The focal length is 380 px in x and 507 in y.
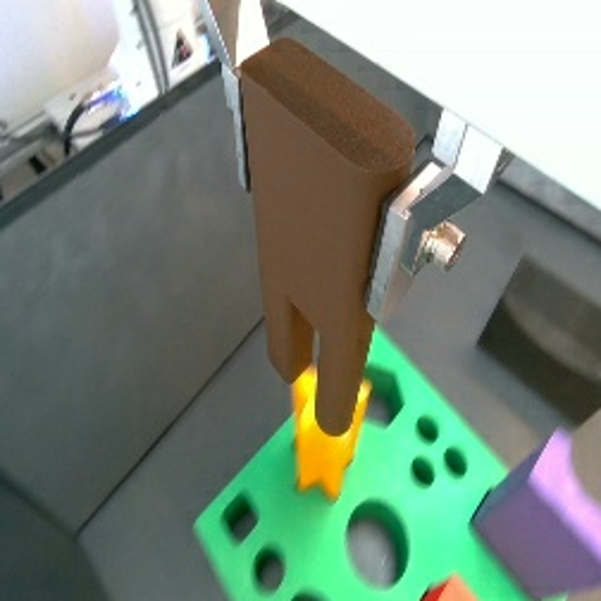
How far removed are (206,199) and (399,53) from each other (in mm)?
368

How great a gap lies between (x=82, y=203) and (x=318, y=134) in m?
0.322

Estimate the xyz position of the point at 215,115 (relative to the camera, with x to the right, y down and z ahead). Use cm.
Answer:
(-9.7, -15.8, 42.4)

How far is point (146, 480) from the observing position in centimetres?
38.0

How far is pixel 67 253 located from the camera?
34.5 cm

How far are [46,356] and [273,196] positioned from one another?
0.300m

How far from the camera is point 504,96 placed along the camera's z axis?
0.067m

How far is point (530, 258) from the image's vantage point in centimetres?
46.4

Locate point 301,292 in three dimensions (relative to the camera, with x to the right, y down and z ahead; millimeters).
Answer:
(0, -3, 168)

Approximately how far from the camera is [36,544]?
30.6 centimetres

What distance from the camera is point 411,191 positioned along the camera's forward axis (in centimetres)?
10.7

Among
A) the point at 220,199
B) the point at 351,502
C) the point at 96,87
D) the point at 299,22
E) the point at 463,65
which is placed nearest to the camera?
the point at 463,65

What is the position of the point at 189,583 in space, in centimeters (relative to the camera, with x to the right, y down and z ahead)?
(-10.2, 19.6, 33.9)

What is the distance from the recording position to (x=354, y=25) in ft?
0.266

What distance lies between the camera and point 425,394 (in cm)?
36.9

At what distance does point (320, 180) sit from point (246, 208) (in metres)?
0.339

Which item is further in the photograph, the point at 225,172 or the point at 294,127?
the point at 225,172

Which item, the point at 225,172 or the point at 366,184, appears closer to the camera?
the point at 366,184

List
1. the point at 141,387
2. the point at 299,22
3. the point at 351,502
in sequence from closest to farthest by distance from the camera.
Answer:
1. the point at 351,502
2. the point at 141,387
3. the point at 299,22

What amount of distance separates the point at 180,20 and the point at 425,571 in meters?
0.586

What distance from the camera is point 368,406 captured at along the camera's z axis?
0.414 metres

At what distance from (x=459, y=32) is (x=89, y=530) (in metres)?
0.428

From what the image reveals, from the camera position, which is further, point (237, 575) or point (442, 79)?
point (237, 575)
